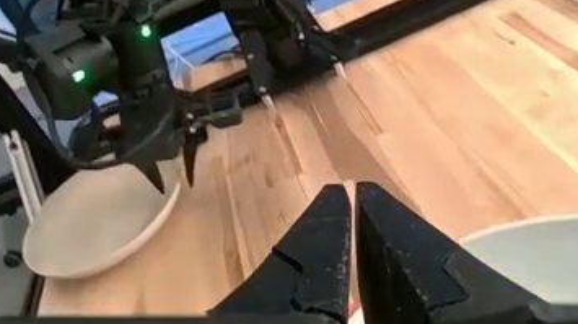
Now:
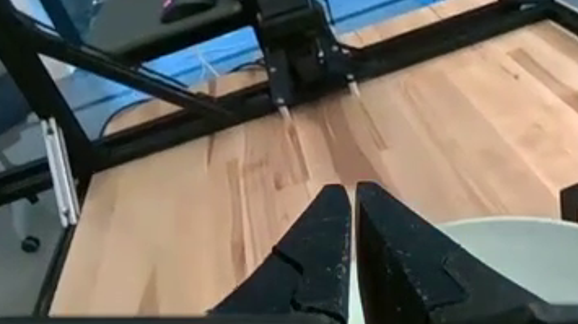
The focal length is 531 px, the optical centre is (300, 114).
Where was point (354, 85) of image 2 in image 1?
[339, 66]
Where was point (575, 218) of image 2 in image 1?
out of view
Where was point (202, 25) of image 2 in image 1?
[169, 15]
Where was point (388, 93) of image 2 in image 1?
[377, 72]
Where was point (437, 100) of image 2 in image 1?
[430, 74]
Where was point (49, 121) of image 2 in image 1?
[11, 134]
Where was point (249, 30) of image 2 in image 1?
[221, 16]
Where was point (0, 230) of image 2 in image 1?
out of view
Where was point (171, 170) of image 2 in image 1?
hidden
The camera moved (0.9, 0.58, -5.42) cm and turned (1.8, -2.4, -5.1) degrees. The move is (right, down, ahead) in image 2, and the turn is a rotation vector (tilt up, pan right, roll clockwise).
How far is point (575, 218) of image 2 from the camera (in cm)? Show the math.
Match in image 1: out of view, so can't triangulate
Depth by eye: about 27.9 cm
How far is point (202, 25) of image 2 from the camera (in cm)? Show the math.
Match in image 1: (169, 15)
Lens distortion: small
With the camera's turn undone = (169, 15) rotated by (-1.8, 2.4, 5.1) degrees = (201, 23)
Parallax in y = 23 - 25 = -2 px, too small to triangulate
Depth by eye: about 108.1 cm
